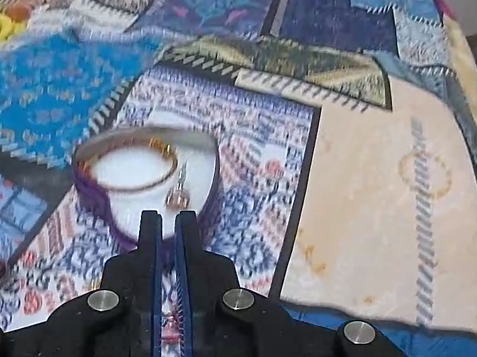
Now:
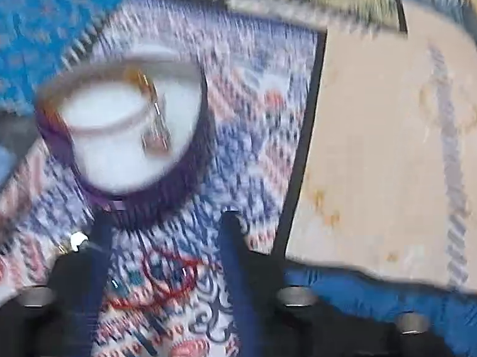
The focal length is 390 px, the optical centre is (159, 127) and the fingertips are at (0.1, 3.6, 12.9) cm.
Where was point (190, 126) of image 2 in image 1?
[206, 190]
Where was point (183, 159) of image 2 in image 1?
[199, 216]
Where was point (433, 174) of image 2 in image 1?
[407, 231]
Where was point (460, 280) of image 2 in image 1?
[427, 319]
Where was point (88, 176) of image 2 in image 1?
[120, 226]
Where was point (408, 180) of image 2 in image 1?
[384, 236]
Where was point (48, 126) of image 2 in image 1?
[84, 182]
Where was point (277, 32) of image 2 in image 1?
[278, 107]
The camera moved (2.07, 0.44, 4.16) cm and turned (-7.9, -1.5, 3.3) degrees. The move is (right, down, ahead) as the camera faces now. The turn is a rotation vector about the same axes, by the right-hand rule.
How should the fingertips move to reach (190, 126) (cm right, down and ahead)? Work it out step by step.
Same point in image 1: (206, 190)
Lens distortion: small
Without the rotation = (206, 190) rotated by (7.9, 1.5, -3.3) degrees = (218, 133)
Parallax in x = 218 - 190 = 28 px
Pixels from centre = 218 - 159 = 59 px
Depth = (focal length * move right - pixels from centre * move ahead) / parallax = (390 * 2.07 - 59 * 4.16) / 28 = (807.3 - 245.44) / 28 = 561.86 / 28 = 20.1 cm
Right of the camera = (x - centre x) * depth / focal length = (190 - 159) * 20.1 / 390 = 1.6 cm
Down from the camera = (y - centre y) * depth / focal length = (126 - 127) * 20.1 / 390 = -0.1 cm
From the fingertips = (right, down, depth) - fingertips = (1.6, -0.1, 20.1) - (0.1, 3.6, 12.9) = (1.5, -3.7, 7.2) cm
Between the fingers? no
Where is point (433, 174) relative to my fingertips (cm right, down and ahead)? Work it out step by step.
Same point in image 1: (407, 231)
Lens distortion: noticeable, but triangulation still works here
Without the rotation = (407, 231) rotated by (7.9, 1.5, -3.3) degrees = (419, 162)
Parallax in x = 419 - 433 = -14 px
Pixels from centre = 419 - 159 = 260 px
Depth = (focal length * move right - pixels from centre * move ahead) / parallax = (390 * 2.07 - 260 * 4.16) / (-14) = (807.3 - 1081.6) / (-14) = -274.3 / (-14) = 19.6 cm
Right of the camera ~ 16.9 cm
Down from the camera ~ 2.9 cm
From the fingertips = (right, down, depth) - fingertips = (16.9, 2.9, 19.6) - (0.1, 3.6, 12.9) = (16.8, -0.7, 6.7) cm
Between the fingers? no
